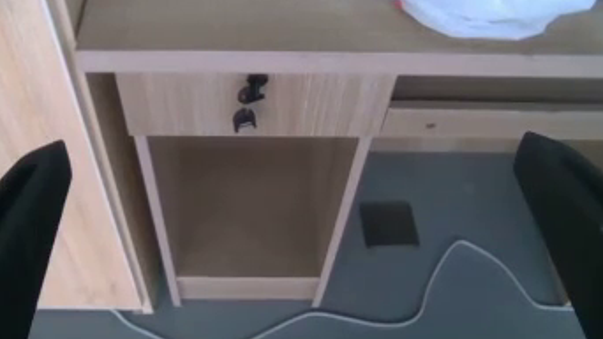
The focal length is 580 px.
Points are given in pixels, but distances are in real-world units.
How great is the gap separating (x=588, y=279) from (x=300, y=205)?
3.309 feet

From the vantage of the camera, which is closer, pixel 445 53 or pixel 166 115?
pixel 445 53

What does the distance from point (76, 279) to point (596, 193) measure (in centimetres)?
90.7

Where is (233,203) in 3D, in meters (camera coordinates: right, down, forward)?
(-0.130, 0.067, 1.105)

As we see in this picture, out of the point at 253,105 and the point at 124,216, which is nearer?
the point at 253,105

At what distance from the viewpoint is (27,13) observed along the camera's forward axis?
0.502 m

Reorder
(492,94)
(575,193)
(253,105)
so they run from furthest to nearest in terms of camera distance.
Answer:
(492,94), (253,105), (575,193)

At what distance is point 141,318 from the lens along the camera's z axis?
3.556 feet

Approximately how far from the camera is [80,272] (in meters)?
0.882

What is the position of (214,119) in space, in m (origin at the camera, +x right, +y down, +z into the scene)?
(-0.098, -0.055, 0.647)

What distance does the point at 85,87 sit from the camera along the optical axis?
0.582m

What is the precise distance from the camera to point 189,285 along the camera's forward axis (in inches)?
40.80

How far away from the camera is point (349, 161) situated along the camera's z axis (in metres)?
0.790

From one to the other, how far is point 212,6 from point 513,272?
3.000ft

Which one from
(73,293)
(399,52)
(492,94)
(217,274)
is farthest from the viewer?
(217,274)

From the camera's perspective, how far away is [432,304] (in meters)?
1.180

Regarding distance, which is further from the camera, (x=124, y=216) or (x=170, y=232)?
(x=170, y=232)

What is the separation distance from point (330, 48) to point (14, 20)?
0.296 m

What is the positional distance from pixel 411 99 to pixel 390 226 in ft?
2.046

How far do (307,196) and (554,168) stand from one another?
3.297 ft

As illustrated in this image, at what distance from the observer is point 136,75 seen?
590 mm

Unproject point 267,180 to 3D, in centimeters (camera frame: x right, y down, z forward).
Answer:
(-6.9, 2.4, 114.2)

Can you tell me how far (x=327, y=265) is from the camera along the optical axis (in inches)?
39.01
